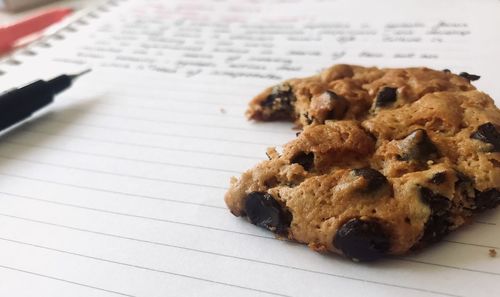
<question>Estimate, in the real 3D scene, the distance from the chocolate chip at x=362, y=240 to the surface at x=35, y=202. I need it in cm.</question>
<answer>I'd say 8.2cm.</answer>
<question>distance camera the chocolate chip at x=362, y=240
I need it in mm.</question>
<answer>160mm from the camera.</answer>
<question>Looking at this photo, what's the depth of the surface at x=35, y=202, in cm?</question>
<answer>Around 19.4cm.</answer>
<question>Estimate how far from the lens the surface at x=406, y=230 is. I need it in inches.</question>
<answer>Roughly 6.3in.</answer>
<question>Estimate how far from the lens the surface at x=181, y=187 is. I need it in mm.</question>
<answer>The depth is 194mm.</answer>
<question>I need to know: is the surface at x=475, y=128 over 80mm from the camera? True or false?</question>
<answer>True.</answer>
